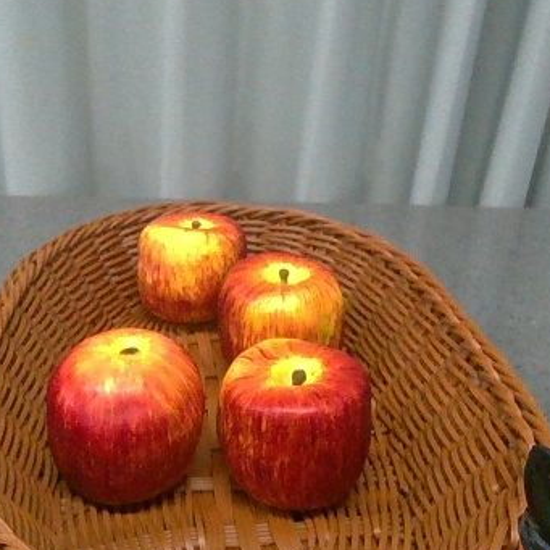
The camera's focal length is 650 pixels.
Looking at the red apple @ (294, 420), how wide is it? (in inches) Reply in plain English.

Around 2.4 inches, I'd say.

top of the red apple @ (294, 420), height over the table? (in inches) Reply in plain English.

Its top is 2.9 inches up.

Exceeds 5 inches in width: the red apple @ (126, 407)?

No

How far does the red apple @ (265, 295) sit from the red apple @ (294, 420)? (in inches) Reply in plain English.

Just about 3.6 inches.

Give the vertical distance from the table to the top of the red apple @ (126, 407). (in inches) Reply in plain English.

Its top is 3.1 inches up.

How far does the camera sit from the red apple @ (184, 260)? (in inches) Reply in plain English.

The red apple @ (184, 260) sits about 14.9 inches away.

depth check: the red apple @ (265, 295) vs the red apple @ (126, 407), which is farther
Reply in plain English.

Farther: the red apple @ (265, 295)

